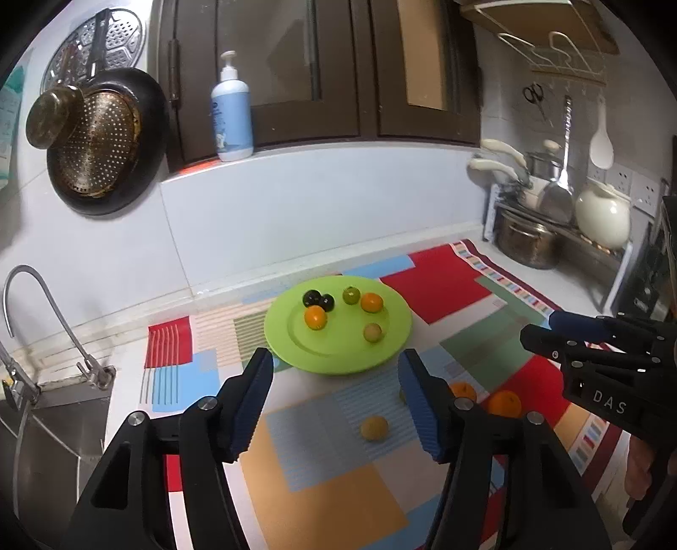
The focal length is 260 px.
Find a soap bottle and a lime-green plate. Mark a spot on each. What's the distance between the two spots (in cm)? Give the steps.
Soap bottle: pixel (231, 113), depth: about 29.6 cm
Lime-green plate: pixel (337, 348), depth: about 34.8 cm
Difference across the image: about 37.2 cm
Depth difference = 34.8 - 29.6 = 5.2 cm
Total distance = sqrt(difference across the image^2 + depth difference^2) = sqrt(37.2^2 + 5.2^2) = 37.6 cm
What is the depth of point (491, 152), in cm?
53.8
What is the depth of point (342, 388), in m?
0.297
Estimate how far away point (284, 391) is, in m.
0.297
